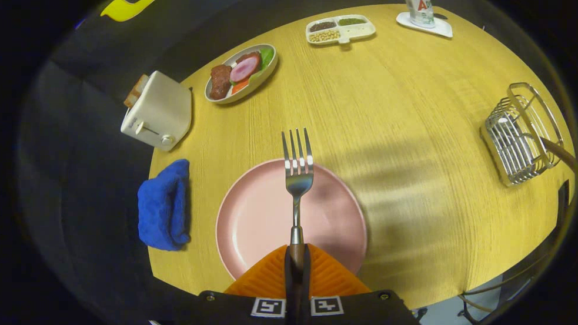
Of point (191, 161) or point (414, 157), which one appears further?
point (191, 161)

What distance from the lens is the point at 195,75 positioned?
565 mm

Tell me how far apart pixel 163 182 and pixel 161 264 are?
25.3 centimetres

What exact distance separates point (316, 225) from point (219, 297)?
0.540ft

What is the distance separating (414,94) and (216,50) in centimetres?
63.2

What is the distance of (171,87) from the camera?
1.272 ft

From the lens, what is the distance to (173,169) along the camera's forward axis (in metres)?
0.323

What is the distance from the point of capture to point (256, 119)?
33.0 centimetres

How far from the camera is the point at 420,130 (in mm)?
200

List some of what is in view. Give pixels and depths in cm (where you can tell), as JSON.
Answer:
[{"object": "plate", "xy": [259, 217], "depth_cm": 24.4}, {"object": "fork", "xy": [297, 179], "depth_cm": 15.8}, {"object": "carton", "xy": [418, 1]}, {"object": "table", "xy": [400, 106], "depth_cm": 22.4}, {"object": "holder", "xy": [520, 135]}]

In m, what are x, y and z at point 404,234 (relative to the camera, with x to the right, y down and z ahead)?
(0.125, 0.089, 0.164)

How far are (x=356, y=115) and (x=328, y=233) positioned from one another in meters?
0.184

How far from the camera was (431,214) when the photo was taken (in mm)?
158

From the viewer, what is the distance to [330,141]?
25.2 centimetres

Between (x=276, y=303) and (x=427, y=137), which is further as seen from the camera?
(x=427, y=137)

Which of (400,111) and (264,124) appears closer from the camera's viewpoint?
(400,111)

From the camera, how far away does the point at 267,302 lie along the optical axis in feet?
0.194

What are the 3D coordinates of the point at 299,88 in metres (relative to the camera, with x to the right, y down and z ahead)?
(0.017, -0.153, 0.317)
